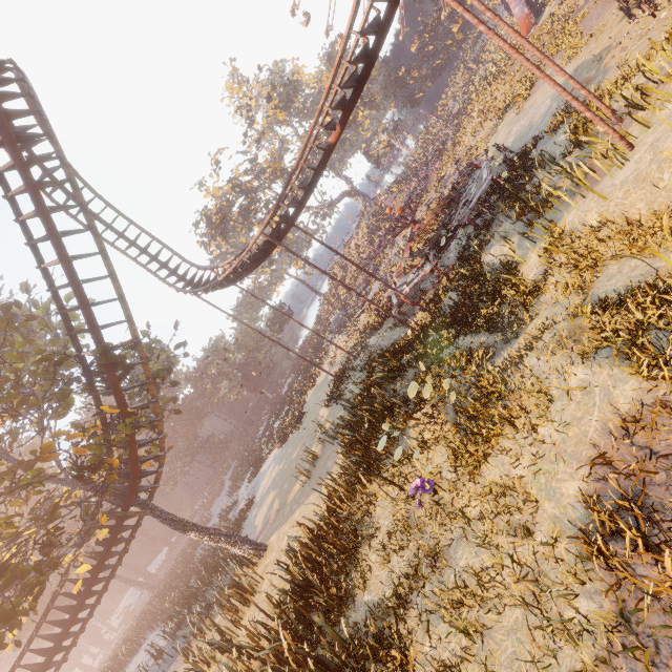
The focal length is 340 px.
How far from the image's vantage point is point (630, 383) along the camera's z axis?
525 centimetres

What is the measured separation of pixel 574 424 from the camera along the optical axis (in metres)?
5.71

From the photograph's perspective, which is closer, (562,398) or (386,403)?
(562,398)

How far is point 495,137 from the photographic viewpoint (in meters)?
26.5

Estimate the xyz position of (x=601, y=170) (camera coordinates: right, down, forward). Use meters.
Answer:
(9.06, -5.65, 11.48)

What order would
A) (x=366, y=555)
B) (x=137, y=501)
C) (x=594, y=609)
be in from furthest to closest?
(x=137, y=501)
(x=366, y=555)
(x=594, y=609)

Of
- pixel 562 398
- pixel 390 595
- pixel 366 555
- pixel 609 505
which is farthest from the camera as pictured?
pixel 366 555

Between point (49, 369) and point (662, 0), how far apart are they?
30.6 meters

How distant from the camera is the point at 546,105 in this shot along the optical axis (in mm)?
19984

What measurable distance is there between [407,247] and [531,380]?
804 inches

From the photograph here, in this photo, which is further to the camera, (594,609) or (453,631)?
(453,631)

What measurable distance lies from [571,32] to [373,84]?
55.7 metres

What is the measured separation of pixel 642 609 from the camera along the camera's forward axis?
3.35 meters

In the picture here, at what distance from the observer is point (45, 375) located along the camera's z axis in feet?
48.3

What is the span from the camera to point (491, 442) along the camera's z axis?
709 cm

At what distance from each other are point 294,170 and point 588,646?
15.3 meters

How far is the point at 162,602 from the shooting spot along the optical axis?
3666 cm

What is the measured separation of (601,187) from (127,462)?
806 inches

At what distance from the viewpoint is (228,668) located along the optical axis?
9602 millimetres

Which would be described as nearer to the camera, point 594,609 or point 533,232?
point 594,609

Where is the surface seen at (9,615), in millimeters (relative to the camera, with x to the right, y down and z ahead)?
(-9999, 8582, 10305)

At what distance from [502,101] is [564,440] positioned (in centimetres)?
3518

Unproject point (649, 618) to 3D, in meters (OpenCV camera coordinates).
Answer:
(3.14, 2.83, 3.36)
